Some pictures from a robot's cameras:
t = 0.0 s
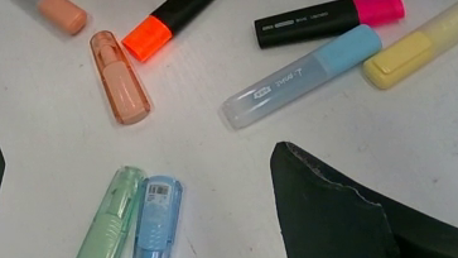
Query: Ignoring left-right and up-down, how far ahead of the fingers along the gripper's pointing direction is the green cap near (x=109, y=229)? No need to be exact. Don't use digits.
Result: fifty-six millimetres
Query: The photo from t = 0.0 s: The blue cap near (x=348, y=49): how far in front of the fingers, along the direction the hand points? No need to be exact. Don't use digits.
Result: one hundred sixty-two millimetres
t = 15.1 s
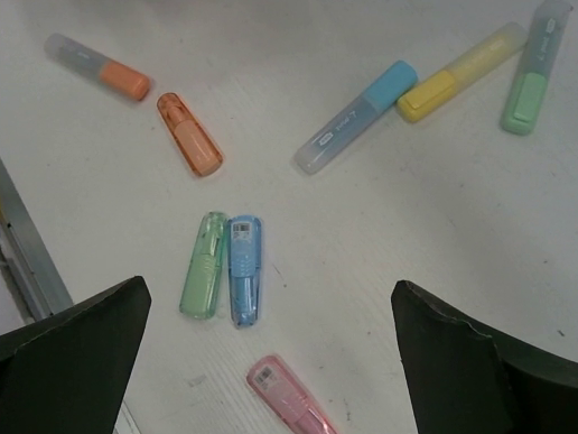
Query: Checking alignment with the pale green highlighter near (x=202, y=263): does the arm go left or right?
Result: left
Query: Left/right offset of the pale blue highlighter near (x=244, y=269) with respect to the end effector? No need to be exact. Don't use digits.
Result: left: twenty-eight millimetres
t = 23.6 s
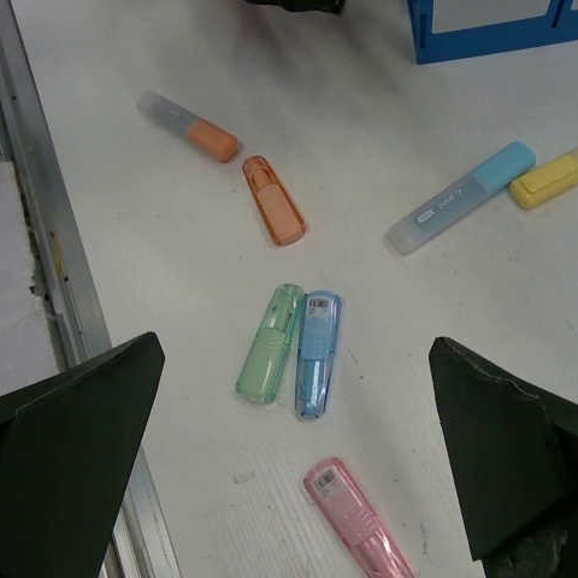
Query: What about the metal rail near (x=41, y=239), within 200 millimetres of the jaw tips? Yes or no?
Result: no
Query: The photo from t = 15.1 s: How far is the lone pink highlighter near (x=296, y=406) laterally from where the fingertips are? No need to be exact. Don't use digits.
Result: right: twelve millimetres
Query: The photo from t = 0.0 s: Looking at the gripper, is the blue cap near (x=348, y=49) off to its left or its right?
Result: right
